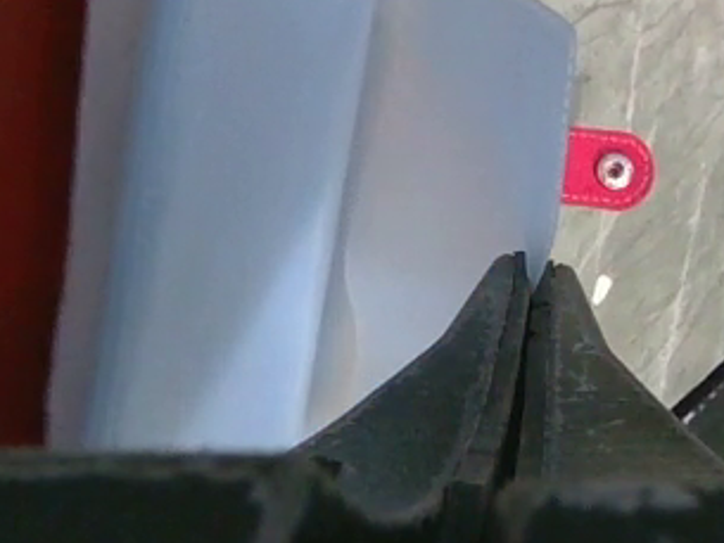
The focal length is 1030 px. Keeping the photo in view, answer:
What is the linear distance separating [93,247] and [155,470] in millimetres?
129

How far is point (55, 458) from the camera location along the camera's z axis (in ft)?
0.127

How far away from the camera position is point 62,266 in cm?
16.3

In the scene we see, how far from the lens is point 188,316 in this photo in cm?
16.8

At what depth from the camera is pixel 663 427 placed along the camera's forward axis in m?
0.085

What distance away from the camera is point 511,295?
0.410 ft

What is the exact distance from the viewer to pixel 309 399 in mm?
182

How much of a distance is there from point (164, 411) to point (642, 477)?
10.7 centimetres

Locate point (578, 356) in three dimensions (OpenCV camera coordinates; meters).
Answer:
(0.022, 0.009, 0.103)

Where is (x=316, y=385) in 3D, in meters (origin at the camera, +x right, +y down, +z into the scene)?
(-0.007, 0.019, 0.182)

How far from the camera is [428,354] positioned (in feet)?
0.350

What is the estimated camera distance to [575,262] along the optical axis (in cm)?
30.6

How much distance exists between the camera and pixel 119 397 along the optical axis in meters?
0.164

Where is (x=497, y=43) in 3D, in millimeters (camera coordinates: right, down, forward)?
(20, -34, 152)
